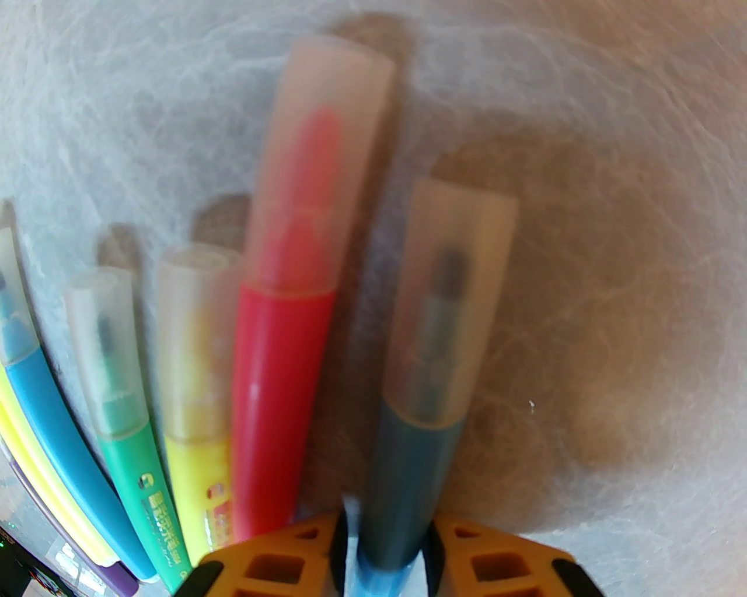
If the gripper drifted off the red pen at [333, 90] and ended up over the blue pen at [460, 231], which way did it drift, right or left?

Right.

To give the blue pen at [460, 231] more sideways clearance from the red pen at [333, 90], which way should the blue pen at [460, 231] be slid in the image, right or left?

Right.

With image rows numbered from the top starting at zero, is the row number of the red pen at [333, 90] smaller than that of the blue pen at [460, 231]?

Yes.

